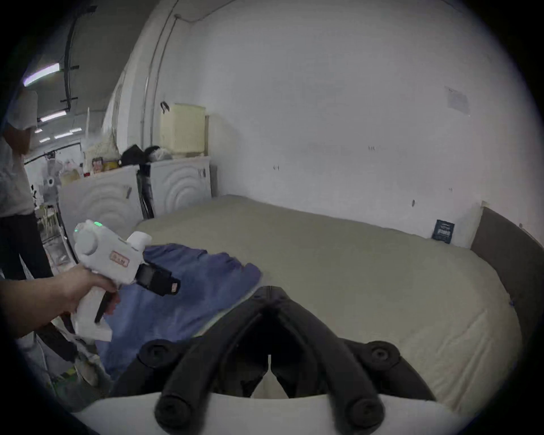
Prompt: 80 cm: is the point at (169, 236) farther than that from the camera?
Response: no

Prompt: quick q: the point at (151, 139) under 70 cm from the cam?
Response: no

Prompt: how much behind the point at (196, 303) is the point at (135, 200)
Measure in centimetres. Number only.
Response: 44

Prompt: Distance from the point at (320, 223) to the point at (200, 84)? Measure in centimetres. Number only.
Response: 185

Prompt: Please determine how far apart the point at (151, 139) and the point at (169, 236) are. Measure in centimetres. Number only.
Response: 154

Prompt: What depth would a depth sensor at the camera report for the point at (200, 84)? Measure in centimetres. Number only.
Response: 124

